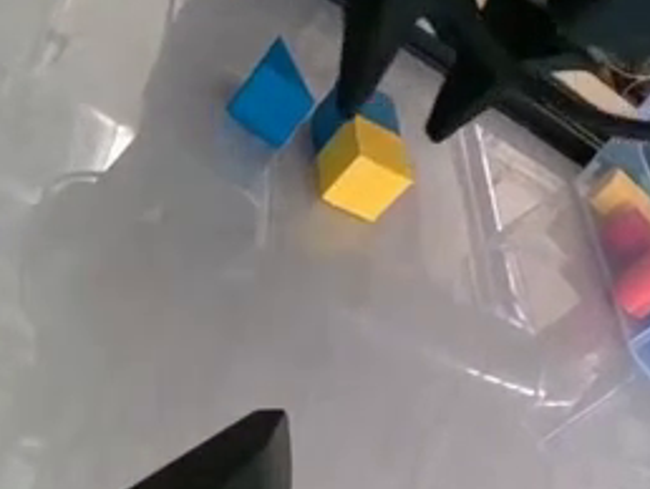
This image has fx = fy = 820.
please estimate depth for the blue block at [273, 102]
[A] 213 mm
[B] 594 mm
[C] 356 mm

C

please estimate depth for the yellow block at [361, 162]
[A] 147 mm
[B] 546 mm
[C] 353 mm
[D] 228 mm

C

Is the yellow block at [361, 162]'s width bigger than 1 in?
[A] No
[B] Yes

B

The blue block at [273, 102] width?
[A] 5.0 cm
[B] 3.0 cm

B

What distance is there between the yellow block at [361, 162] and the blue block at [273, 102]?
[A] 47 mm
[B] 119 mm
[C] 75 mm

A

